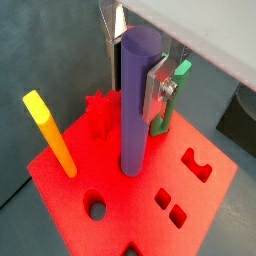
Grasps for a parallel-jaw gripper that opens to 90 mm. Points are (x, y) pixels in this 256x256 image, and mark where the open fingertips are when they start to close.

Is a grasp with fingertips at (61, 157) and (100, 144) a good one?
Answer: No

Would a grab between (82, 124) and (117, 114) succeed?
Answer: Yes

